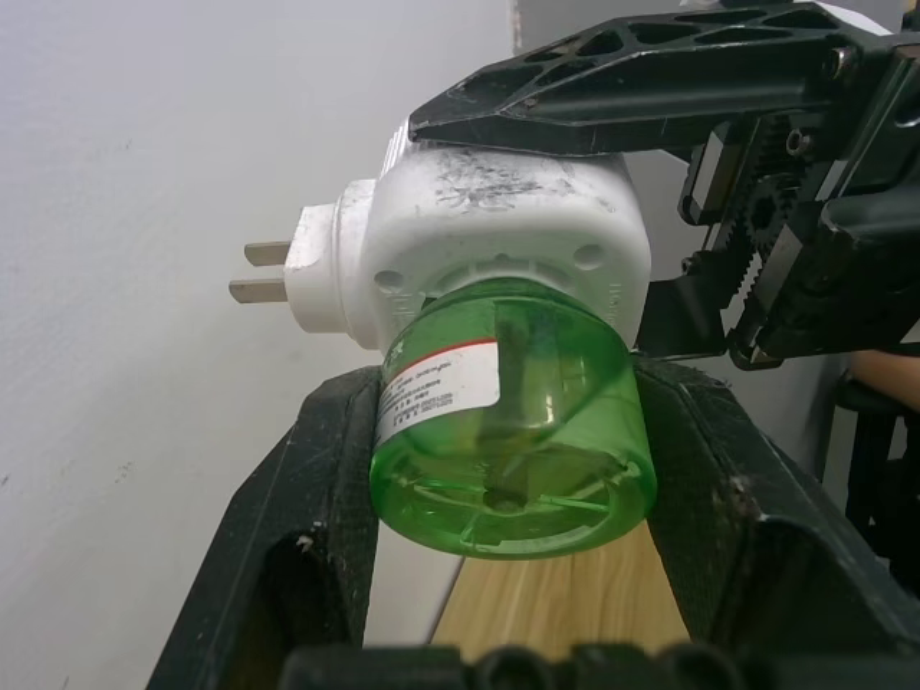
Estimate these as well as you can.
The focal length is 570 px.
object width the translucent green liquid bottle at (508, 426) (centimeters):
4
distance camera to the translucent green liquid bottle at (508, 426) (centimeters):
7
